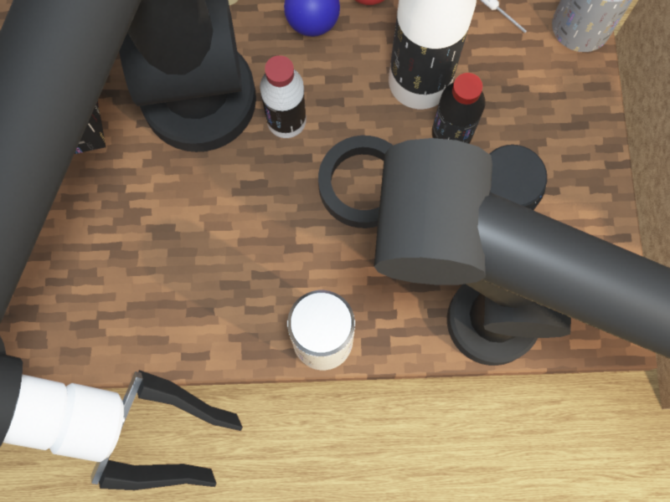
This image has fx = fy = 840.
Camera distance of the spot at pixel (601,15)?
(A) 131.7cm
(B) 93.9cm
Answer: B
In this image, which is closer: the spot at pixel (162,371) or the spot at pixel (497,393)?
(A) the spot at pixel (162,371)
(B) the spot at pixel (497,393)
Answer: A
Could you estimate how far the can seen at (322,329) is from the camera?
(A) 38.5cm
(B) 174.3cm
(C) 81.9cm
(D) 370.7cm
Answer: C
